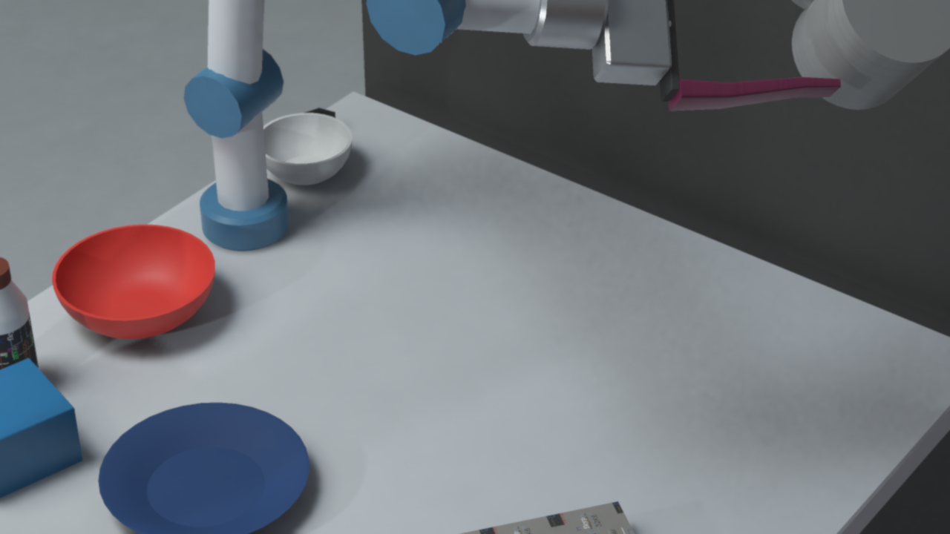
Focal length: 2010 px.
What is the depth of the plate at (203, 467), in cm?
153.9
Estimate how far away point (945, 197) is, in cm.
167.2
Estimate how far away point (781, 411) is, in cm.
162.2
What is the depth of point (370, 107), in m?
1.998
